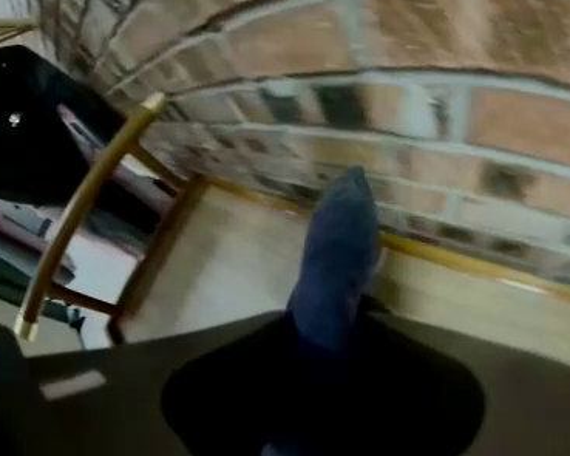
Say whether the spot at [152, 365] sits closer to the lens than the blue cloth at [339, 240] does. yes
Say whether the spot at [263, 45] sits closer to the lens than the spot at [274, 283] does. yes
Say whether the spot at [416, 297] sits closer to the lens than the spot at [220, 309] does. yes
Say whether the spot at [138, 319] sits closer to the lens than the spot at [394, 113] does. no
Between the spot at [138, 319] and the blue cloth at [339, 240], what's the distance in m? 0.354
